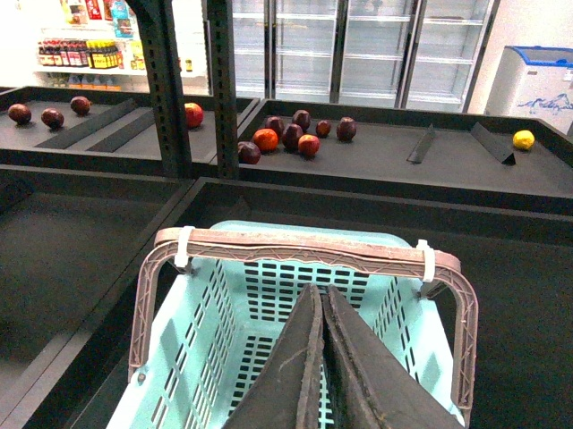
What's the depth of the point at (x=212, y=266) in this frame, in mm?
482 mm.
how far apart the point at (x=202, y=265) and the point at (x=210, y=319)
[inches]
3.1 in.
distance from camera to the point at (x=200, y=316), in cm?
44.1 cm.
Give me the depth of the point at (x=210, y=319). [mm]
475 mm.
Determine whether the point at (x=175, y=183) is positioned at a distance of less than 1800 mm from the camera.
Yep.
